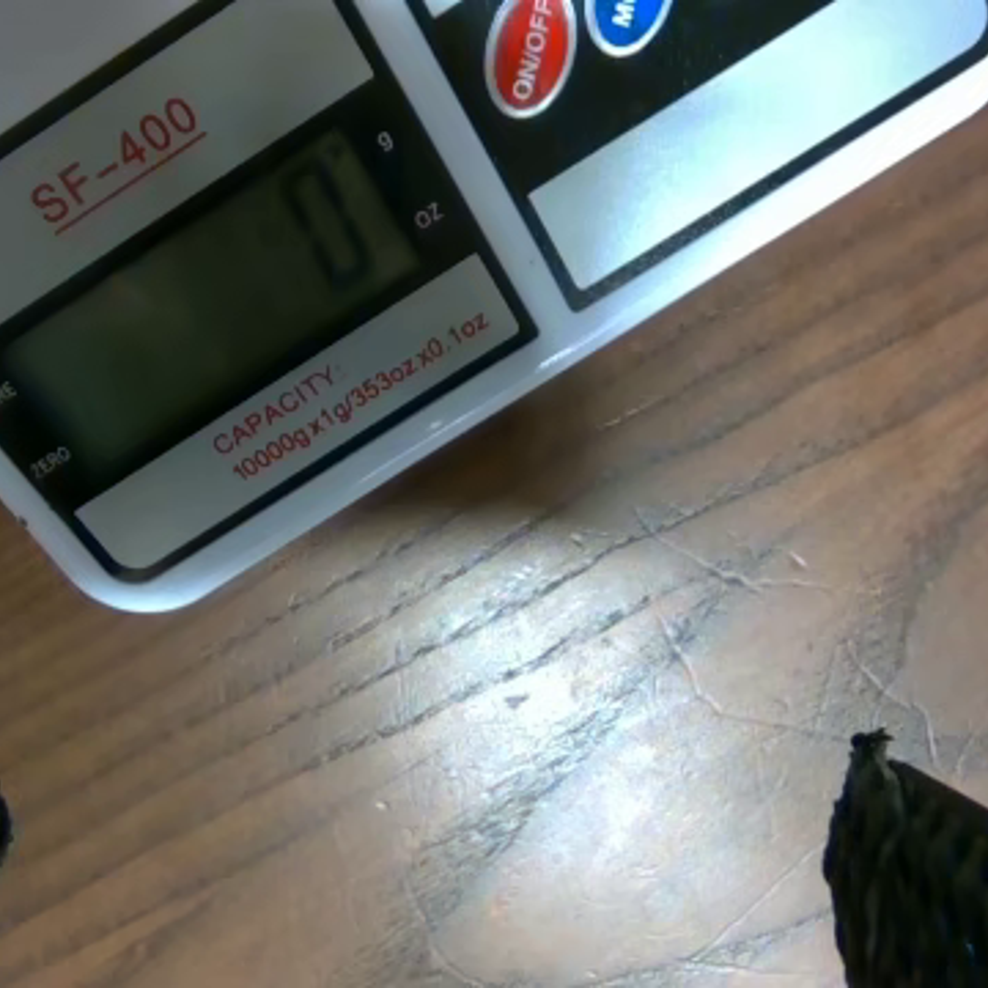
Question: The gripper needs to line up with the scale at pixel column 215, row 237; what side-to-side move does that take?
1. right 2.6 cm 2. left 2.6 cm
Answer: 2

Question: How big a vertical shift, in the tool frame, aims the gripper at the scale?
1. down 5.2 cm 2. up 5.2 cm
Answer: 2

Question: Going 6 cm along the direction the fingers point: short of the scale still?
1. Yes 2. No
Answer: 2

